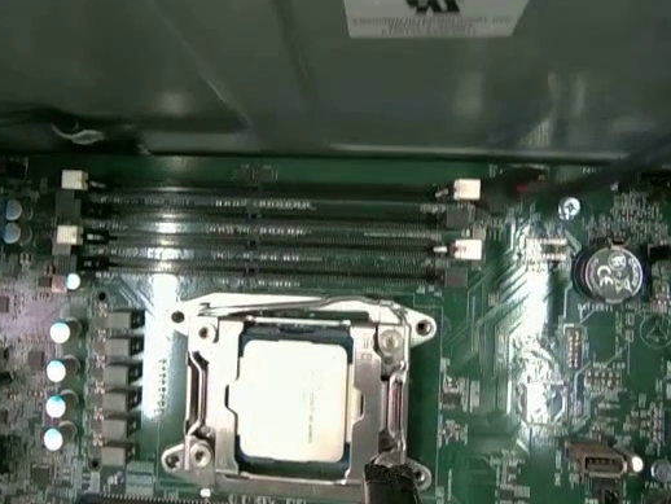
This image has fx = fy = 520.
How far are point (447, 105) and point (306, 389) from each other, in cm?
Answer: around 11.0 cm
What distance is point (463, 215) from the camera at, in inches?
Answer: around 7.5 in
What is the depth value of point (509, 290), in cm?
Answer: around 19.6 cm
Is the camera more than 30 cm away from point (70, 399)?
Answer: no
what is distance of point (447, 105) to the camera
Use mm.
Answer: around 139 mm
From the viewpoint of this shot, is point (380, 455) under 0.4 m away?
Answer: yes
